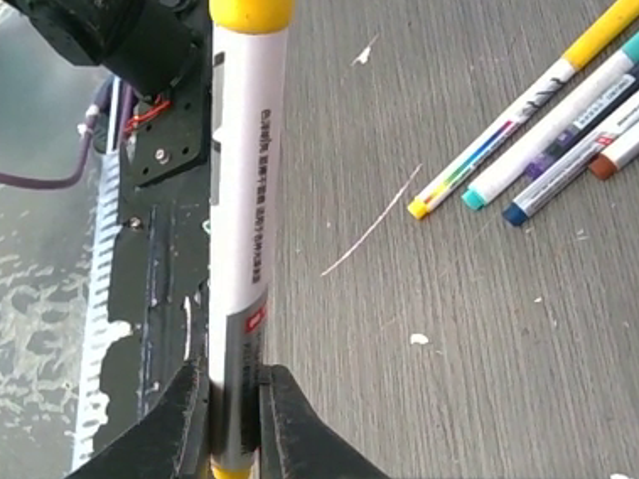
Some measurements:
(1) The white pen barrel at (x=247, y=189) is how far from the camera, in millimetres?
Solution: 99
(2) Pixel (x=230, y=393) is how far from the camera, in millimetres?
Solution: 121
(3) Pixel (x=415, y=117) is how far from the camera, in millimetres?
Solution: 381
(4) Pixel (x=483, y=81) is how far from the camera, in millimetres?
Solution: 366
